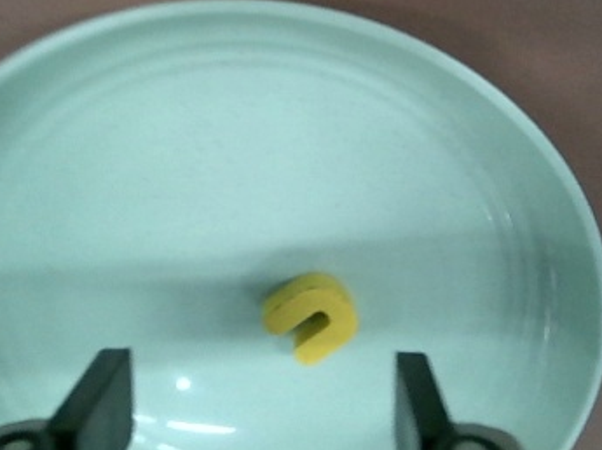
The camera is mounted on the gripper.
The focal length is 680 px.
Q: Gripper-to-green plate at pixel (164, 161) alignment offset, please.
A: left 29 millimeters; up 51 millimeters
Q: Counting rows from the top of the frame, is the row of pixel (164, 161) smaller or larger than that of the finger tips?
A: smaller
